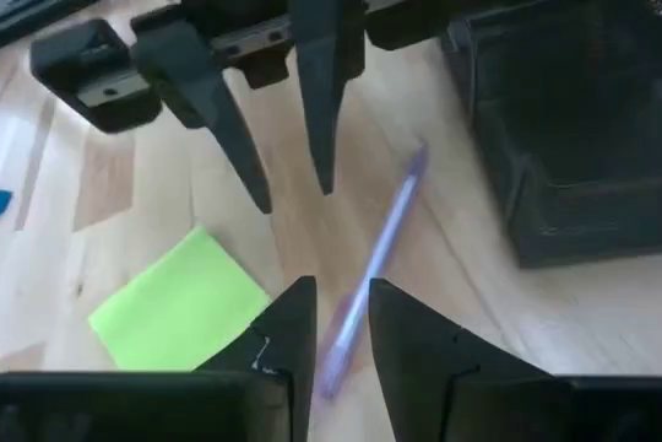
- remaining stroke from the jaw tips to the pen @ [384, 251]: 74 mm
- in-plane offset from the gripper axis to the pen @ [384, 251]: Right 26 mm; down 22 mm
